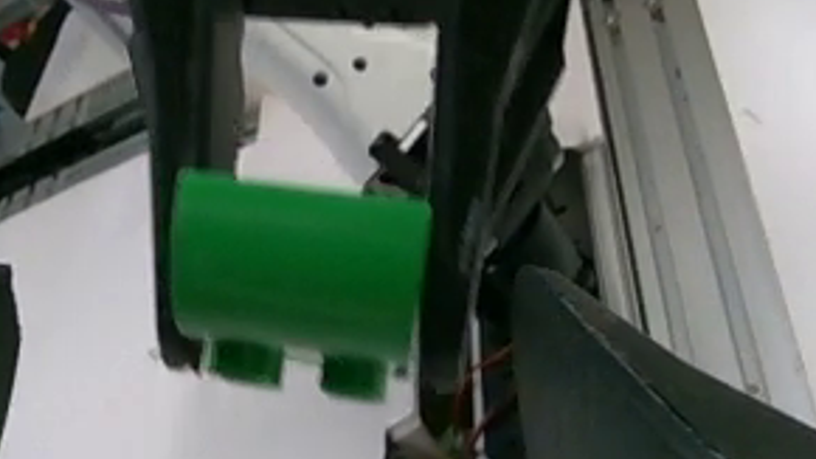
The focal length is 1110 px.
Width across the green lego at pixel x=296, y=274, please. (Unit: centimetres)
3.2cm
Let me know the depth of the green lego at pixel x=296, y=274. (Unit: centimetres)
14.2cm
